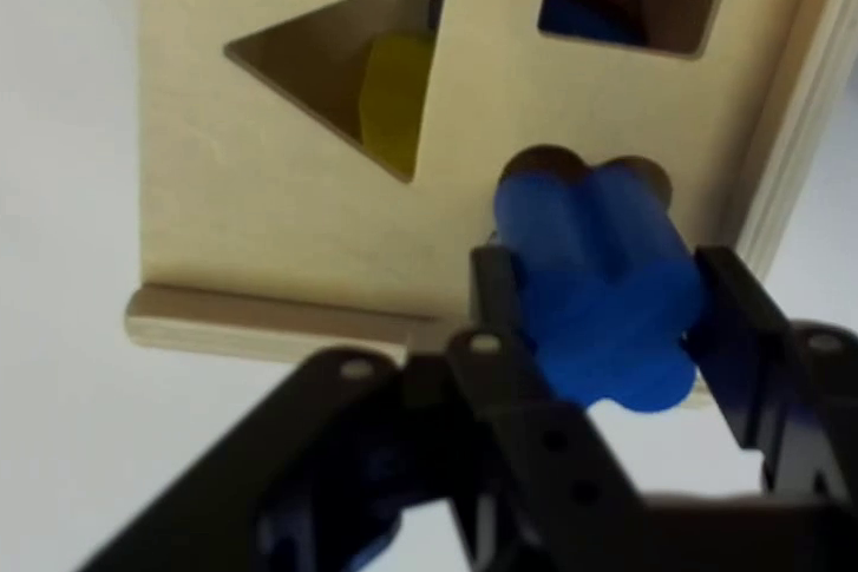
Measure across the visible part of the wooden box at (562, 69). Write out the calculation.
Actual span ≈ 13.8 cm
Opposite edges: (141, 69), (847, 69)
Apparent span = 847 - 141 = 706 px
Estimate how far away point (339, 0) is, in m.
0.165
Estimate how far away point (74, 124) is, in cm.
31.7
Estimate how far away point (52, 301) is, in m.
0.358
